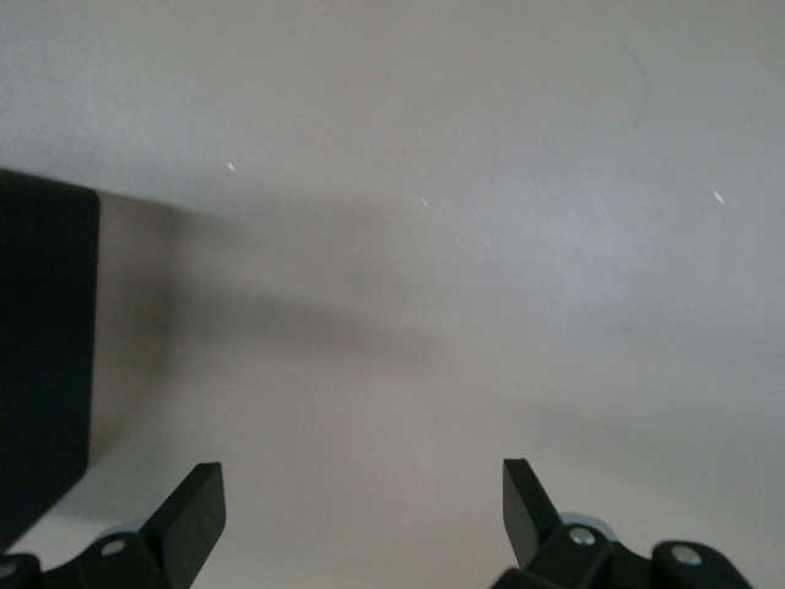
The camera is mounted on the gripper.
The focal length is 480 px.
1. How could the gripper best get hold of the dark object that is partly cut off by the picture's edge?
Move left, then grip opposite sides
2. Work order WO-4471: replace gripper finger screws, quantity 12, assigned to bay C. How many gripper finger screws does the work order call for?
12 screws
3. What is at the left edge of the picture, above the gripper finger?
A black, box-like object
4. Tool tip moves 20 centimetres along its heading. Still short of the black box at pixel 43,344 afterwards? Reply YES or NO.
NO
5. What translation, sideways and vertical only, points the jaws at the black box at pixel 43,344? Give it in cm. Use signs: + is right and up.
[-19.9, 1.7]
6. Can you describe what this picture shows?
A robot gripper's two black fingers reach in from the bottom over a plain, pale grey surface, with a dark boxy object casting a shadow at the left.
